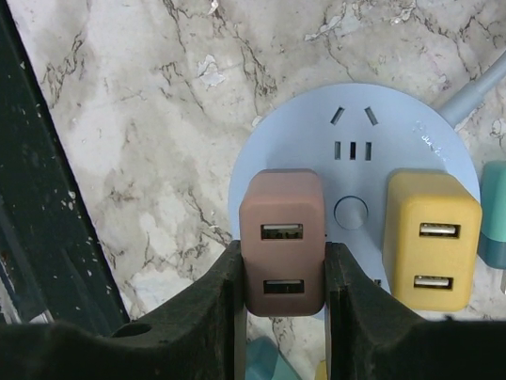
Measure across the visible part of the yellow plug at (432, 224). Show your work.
Actual span ≈ 4.7 cm
Endpoints: (426, 309), (436, 170)
Span in the image = √((436 - 426)² + (309 - 170)²) = 139 px
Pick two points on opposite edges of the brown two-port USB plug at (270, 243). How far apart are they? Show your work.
Actual span ≈ 2.5 cm
Endpoints: (241, 243), (324, 243)
Span in the image = 324 - 241 = 83 px
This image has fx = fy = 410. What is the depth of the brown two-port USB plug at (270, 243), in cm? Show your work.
Distance from the camera = focal length × actual span / span in the image = 410 × 2.5 / 83 = 12.3 cm
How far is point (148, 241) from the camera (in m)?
0.22
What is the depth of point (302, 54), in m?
0.19
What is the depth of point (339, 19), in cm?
18.3
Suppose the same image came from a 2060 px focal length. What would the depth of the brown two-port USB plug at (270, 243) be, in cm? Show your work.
Distance from the camera = focal length × actual span / span in the image = 2060 × 2.5 / 83 = 62.0 cm
